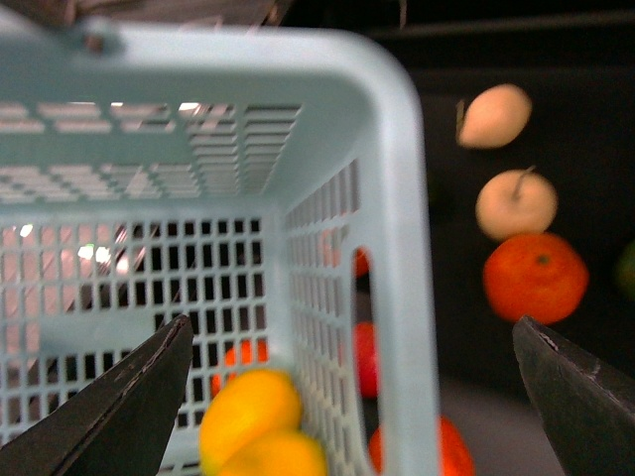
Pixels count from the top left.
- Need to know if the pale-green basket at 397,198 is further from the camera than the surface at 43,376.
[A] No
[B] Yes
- [A]
